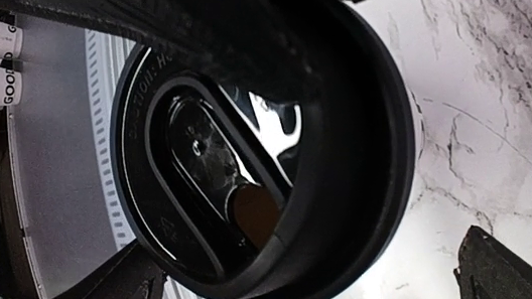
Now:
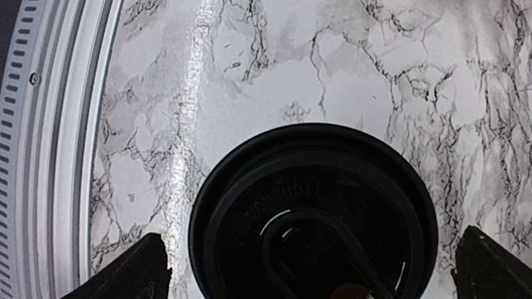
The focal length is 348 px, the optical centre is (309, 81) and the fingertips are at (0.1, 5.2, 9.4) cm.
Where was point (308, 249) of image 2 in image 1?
[191, 133]
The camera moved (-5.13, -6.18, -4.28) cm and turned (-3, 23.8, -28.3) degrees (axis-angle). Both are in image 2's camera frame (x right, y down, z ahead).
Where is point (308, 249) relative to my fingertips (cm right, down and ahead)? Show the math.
Match in image 1: (191, 133)
Lens distortion: noticeable, but triangulation still works here
With the camera's turn undone = (191, 133) rotated by (3, -23.8, 28.3) degrees = (-13, 5)
Parallax in x = -13 - 308 = -321 px
Pixels from centre = -13 - 309 = -322 px
Depth = (focal length * move right - pixels from centre * move ahead) / parallax = (348 * (-5.13) - (-322) * (-4.28)) / (-321) = (-1785.24 - 1378.16) / (-321) = -3163.4 / (-321) = 9.9 cm
Right of the camera ≈ 0.0 cm
Down from the camera ≈ 5.2 cm
Offset = (right, down, depth) - fingertips = (0.0, 5.2, 9.9) - (0.1, 5.2, 9.4) = (-0.1, 0.0, 0.5) cm
Would closing now pinch that exact spot? yes
